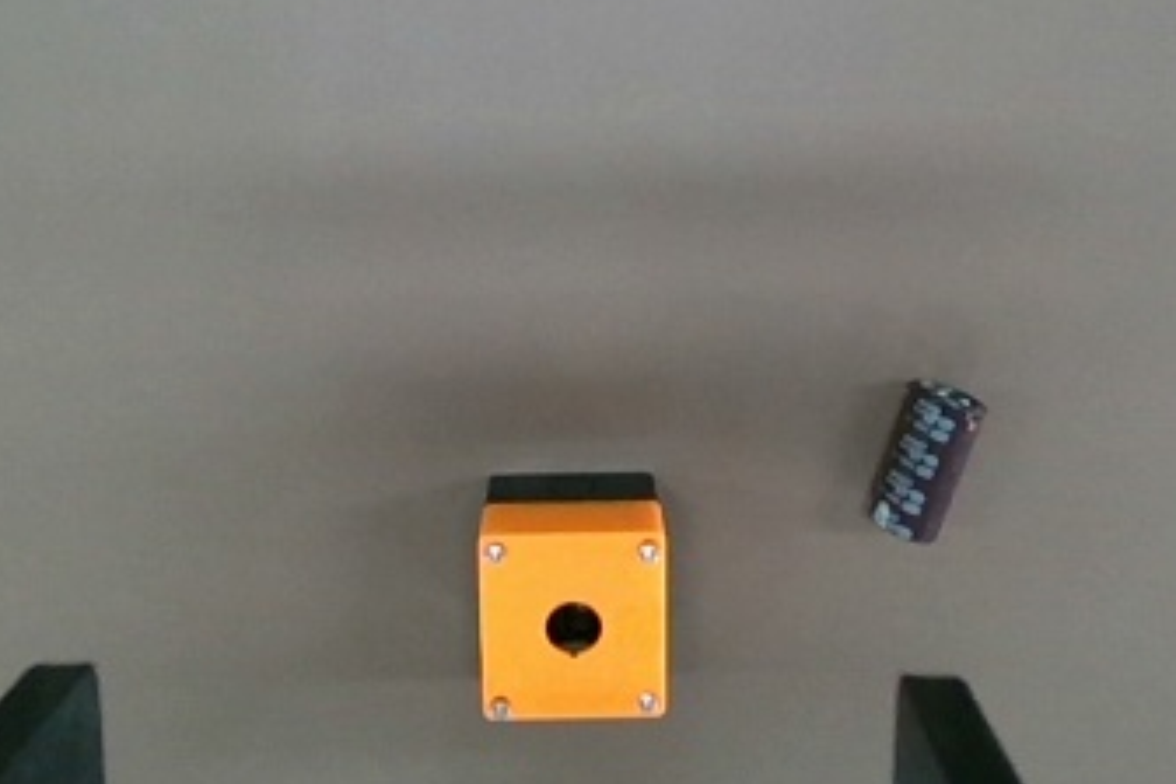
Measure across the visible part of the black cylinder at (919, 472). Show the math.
Physical span ~ 6.7 cm
Edge pixels: (896, 538), (950, 386)
Span in the image = sqrt((950 - 896)**2 + (538 - 386)**2) = 161 px
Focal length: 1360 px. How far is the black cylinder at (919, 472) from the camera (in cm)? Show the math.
Depth = focal length * physical span / span in the image = 1360 * 6.7 / 161 = 56.6 cm
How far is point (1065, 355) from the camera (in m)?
0.57
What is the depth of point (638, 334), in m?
0.56
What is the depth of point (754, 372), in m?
0.57
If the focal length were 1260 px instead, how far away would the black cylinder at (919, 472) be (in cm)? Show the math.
Depth = focal length * physical span / span in the image = 1260 * 6.7 / 161 = 52.4 cm
